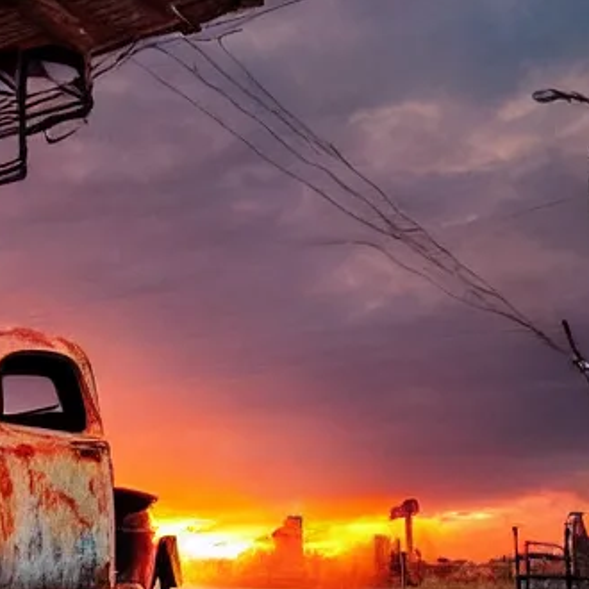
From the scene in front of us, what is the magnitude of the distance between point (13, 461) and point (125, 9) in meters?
11.9

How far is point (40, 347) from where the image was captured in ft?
32.6

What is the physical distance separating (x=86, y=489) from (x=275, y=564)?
5388cm

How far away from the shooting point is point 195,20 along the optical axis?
19923 mm

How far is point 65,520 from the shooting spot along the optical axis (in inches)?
364

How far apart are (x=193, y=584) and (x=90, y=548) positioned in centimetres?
4317

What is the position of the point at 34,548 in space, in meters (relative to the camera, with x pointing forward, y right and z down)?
(8.82, -1.75, 1.72)

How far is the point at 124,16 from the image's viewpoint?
64.4 feet

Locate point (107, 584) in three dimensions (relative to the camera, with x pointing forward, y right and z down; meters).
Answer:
(9.75, -1.39, 2.16)

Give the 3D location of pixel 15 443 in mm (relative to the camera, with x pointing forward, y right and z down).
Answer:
(8854, -1894, 1011)

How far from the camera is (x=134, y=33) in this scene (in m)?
20.2

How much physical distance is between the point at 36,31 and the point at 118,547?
11209 mm

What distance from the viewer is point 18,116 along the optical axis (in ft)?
67.7

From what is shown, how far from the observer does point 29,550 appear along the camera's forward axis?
8.75m

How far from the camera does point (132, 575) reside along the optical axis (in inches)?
414

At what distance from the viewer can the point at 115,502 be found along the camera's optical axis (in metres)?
10.4

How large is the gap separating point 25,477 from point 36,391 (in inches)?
44.2
